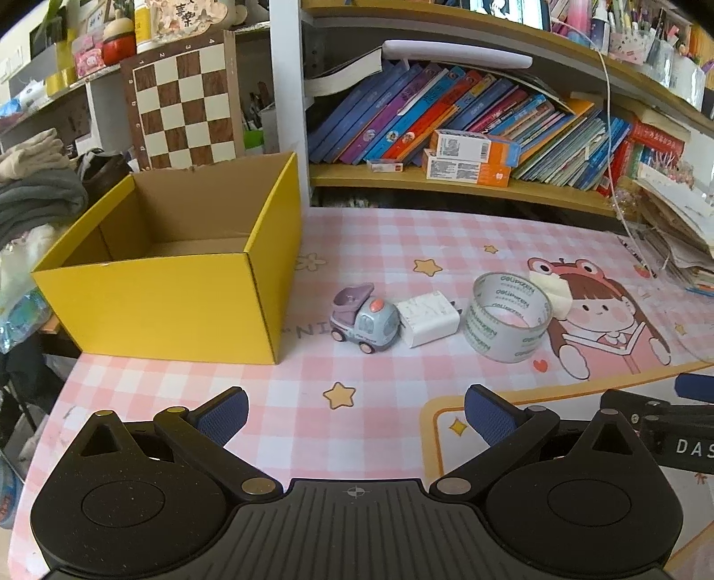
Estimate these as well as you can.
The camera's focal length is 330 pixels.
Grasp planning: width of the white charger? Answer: 2 inches
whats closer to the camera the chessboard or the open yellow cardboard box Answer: The open yellow cardboard box
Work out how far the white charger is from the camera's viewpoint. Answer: 11 inches
